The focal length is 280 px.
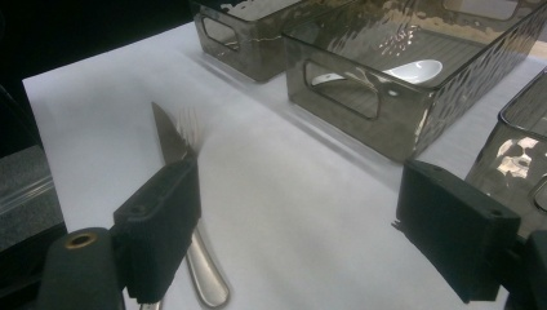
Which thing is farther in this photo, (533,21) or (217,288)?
(533,21)

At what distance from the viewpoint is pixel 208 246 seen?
20.5cm

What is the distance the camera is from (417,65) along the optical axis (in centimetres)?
30.4

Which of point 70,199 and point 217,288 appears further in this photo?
point 70,199

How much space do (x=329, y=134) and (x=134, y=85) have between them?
0.902 ft

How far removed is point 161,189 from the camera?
7.6 cm

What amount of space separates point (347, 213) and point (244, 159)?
105 mm

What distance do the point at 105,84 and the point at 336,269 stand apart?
0.387 meters

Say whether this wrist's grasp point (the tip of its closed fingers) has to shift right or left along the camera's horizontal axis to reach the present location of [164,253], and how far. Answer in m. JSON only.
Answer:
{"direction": "left", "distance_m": 0.037}

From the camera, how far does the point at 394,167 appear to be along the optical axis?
0.780ft

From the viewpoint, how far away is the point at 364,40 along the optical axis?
36.0cm

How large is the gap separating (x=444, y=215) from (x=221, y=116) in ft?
0.866

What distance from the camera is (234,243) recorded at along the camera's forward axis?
0.204 m

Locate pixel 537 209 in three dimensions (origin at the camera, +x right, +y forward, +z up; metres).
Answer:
(0.156, 0.164, -0.032)

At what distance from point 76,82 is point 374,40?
424 millimetres

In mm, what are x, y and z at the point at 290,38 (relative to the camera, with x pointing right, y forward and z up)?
(17, 257, 108)

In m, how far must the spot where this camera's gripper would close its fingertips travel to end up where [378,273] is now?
0.112

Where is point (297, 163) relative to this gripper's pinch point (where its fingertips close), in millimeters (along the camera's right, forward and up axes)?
(13, 140, 2)

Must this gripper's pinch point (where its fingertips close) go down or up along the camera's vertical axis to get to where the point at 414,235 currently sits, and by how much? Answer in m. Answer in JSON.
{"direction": "down", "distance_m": 0.018}

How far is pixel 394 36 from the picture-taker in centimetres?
39.4

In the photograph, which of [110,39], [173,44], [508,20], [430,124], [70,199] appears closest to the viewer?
[430,124]

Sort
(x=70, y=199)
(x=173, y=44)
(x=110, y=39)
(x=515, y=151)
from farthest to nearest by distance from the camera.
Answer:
(x=110, y=39) > (x=173, y=44) > (x=70, y=199) > (x=515, y=151)

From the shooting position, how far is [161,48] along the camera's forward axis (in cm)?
45.1

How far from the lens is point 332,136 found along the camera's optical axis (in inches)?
10.73

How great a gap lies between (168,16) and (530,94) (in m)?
1.108

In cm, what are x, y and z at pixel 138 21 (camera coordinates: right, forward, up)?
(-47.8, 99.3, 48.1)

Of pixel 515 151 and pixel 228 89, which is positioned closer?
pixel 515 151
